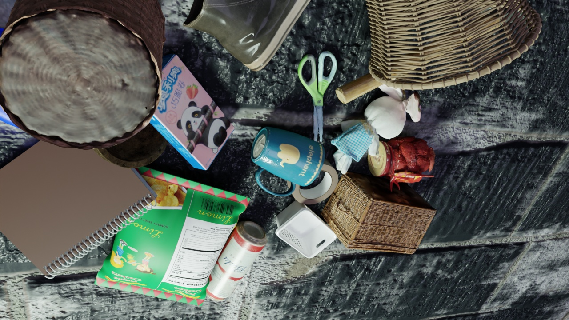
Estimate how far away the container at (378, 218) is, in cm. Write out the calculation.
Edge pixels: (326, 203), (427, 229)
Actual size ~ 21.3 cm
Apparent size = sqrt((427 - 326)**2 + (229 - 203)**2) = 104 px
Focal length ~ 410 px
Depth = focal length * actual size / apparent size = 410 * 21.3 / 104 = 84.0 cm
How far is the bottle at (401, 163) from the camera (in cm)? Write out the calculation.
Edge pixels: (367, 162), (434, 162)
Actual size ~ 13.0 cm
Apparent size = 434 - 367 = 67 px
Depth = focal length * actual size / apparent size = 410 * 13.0 / 67 = 79.6 cm
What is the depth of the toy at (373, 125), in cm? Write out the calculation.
Edge pixels: (335, 165), (417, 93)
Actual size ~ 19.3 cm
Apparent size = sqrt((417 - 335)**2 + (165 - 93)**2) = 109 px
Depth = focal length * actual size / apparent size = 410 * 19.3 / 109 = 72.6 cm
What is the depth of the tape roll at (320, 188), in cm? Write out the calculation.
Edge pixels: (298, 202), (335, 169)
Actual size ~ 9.5 cm
Apparent size = sqrt((335 - 298)**2 + (202 - 169)**2) = 50 px
Depth = focal length * actual size / apparent size = 410 * 9.5 / 50 = 77.9 cm
